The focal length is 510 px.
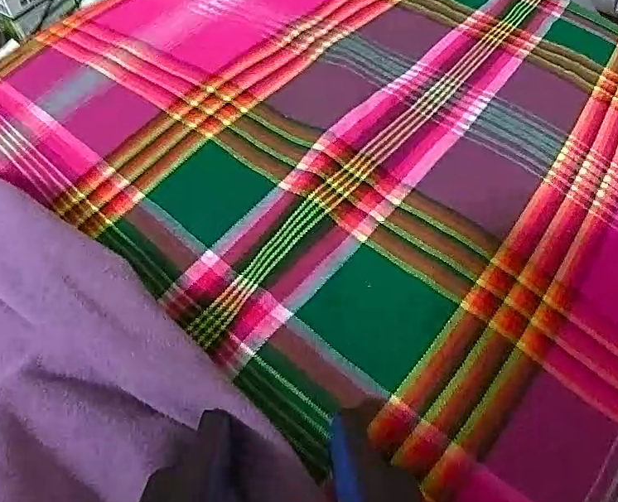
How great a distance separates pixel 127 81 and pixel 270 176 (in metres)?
0.10

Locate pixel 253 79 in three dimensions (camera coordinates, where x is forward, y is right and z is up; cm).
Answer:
(20.8, -2.3, 7.3)

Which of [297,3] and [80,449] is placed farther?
[297,3]

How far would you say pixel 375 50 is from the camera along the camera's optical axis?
0.22 m

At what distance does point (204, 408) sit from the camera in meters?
0.12

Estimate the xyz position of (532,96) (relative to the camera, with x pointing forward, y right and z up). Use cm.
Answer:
(19.7, 9.6, 6.7)

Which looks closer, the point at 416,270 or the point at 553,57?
the point at 416,270

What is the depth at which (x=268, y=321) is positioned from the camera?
14.3cm

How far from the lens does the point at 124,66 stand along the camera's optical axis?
224 millimetres

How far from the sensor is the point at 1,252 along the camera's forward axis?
0.15 meters

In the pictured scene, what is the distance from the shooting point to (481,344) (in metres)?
0.14

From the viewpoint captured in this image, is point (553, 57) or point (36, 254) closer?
point (36, 254)

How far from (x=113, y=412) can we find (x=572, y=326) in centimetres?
13.3

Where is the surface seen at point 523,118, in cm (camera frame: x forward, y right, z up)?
(18.8, 8.6, 5.4)

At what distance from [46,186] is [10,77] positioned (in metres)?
0.11

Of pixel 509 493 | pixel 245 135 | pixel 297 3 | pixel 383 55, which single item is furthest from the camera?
pixel 297 3

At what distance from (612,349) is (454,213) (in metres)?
0.07

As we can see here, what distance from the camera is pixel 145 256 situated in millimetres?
159

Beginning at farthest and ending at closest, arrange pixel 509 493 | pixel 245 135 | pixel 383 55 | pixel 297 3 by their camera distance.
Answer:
pixel 297 3 → pixel 383 55 → pixel 245 135 → pixel 509 493

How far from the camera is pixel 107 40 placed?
0.793ft

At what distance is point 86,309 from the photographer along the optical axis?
0.14 metres

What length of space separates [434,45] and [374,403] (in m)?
0.17

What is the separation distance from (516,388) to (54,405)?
5.02 inches
